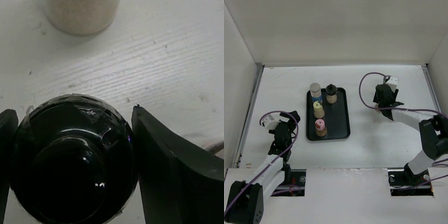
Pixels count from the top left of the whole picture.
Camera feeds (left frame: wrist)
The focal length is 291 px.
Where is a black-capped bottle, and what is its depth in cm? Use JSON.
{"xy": [73, 171], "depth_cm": 10.0}
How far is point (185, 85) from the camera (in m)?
0.236
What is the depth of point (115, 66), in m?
0.239
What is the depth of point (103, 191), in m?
0.100
